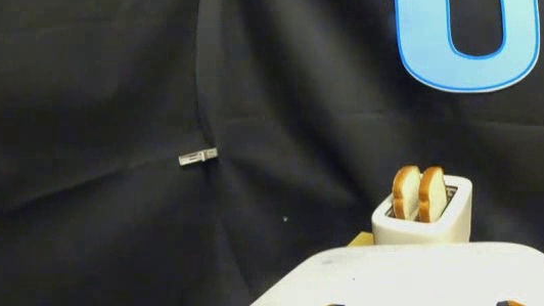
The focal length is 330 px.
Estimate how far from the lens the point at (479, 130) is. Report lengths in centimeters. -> 52cm or so.
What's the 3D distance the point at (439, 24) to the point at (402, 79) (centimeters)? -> About 15cm apart.
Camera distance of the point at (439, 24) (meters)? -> Somewhere near 0.52m.
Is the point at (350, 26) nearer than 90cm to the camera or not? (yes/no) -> yes
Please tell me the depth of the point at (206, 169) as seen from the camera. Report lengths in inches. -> Roughly 36in.
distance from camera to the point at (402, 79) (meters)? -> I'd estimate 0.59m.
